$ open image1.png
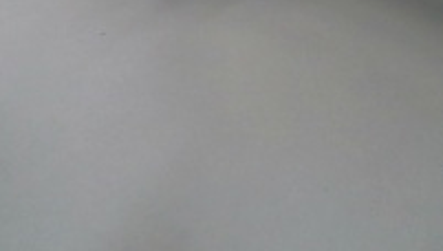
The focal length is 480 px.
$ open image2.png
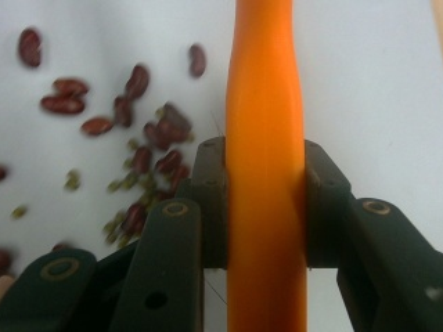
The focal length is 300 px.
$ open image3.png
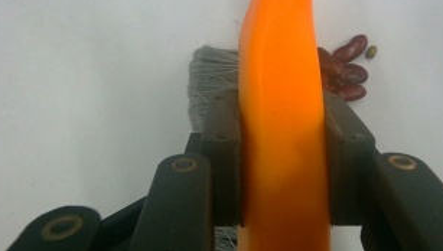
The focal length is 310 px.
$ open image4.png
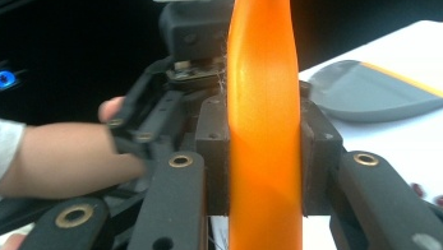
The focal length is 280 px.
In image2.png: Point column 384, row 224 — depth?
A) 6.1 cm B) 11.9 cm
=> A) 6.1 cm
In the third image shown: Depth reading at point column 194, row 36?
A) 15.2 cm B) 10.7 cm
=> A) 15.2 cm
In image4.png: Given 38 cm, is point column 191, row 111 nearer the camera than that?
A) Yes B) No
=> A) Yes
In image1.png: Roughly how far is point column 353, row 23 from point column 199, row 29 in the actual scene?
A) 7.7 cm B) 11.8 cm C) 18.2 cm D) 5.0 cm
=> B) 11.8 cm
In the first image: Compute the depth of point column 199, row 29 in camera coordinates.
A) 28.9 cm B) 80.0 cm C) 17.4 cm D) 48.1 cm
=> A) 28.9 cm
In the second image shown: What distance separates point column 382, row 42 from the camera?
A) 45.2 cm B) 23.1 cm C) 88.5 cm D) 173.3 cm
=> B) 23.1 cm
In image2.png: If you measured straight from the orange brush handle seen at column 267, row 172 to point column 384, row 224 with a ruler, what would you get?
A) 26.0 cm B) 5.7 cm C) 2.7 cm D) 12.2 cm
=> C) 2.7 cm
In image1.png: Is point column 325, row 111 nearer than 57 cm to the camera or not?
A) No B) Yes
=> B) Yes
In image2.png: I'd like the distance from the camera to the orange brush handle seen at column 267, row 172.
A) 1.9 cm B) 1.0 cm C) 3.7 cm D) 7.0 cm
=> D) 7.0 cm
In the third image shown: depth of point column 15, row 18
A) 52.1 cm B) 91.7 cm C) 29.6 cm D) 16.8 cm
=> D) 16.8 cm
